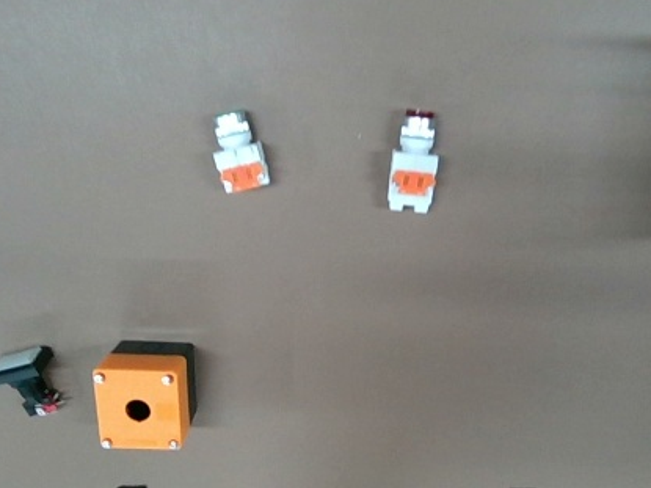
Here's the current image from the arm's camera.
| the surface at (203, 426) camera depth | 60 centimeters |
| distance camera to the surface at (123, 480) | 62 centimeters |
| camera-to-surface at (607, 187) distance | 53 centimeters |
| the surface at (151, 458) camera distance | 61 centimeters |
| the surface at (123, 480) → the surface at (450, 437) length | 34 centimeters |
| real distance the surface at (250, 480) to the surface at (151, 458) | 10 centimeters |
